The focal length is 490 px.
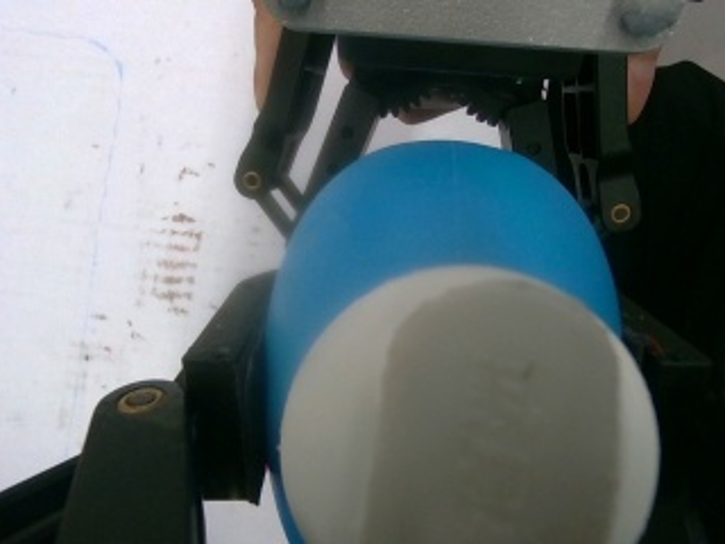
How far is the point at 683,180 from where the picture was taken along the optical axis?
1.397 ft

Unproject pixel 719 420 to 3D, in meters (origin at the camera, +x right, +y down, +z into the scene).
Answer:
(0.051, 0.021, 0.068)

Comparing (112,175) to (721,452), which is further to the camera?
(112,175)

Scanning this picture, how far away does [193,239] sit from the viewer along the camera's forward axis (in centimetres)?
35.7

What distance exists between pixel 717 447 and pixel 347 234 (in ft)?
0.198

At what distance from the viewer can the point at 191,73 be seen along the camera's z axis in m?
0.355

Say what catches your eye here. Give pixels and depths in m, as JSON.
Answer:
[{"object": "white cap", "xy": [467, 409], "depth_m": 0.058}]

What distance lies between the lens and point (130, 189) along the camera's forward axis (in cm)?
35.9

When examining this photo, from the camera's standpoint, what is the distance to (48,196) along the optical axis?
0.363 metres

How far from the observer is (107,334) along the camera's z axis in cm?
36.2

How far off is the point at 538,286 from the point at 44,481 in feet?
0.235

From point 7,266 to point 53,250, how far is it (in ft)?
0.122

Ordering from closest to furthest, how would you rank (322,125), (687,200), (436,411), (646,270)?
1. (436,411)
2. (322,125)
3. (687,200)
4. (646,270)

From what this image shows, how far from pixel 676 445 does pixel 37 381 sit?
1.360 feet

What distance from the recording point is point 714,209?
413 millimetres

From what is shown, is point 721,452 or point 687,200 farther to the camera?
point 687,200

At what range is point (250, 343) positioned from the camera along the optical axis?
81mm

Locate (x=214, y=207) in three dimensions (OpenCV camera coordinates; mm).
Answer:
(-107, -46, 356)
